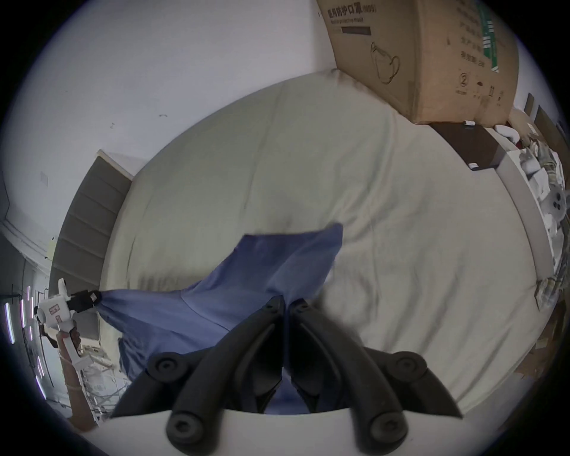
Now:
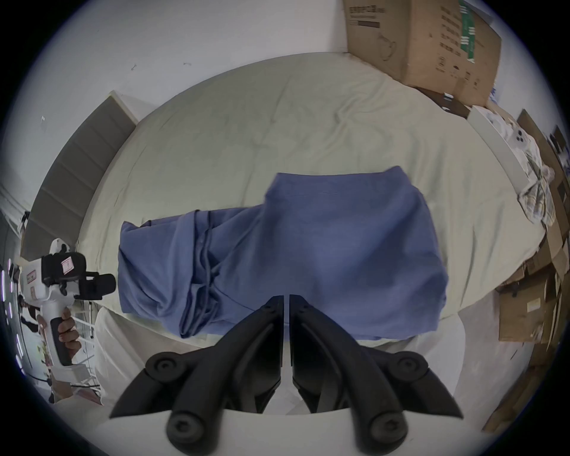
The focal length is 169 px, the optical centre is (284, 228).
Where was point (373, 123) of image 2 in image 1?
[356, 268]
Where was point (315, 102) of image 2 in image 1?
[282, 220]
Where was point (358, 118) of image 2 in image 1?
[336, 259]
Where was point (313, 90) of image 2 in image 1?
[284, 182]
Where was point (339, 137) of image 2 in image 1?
hidden
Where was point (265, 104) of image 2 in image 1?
[226, 219]
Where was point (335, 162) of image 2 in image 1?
hidden
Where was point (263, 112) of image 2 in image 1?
[224, 239]
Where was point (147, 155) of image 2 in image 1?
[137, 255]
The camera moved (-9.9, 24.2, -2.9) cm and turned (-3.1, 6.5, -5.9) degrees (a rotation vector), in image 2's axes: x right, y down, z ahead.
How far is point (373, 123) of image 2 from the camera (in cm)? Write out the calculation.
Match in image 1: (356, 268)
Lens distortion: too large to triangulate
Estimated depth ~ 24.4 cm
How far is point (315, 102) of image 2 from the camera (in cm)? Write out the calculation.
Match in image 1: (282, 220)
Lens distortion: too large to triangulate
Estimated depth ~ 29.6 cm
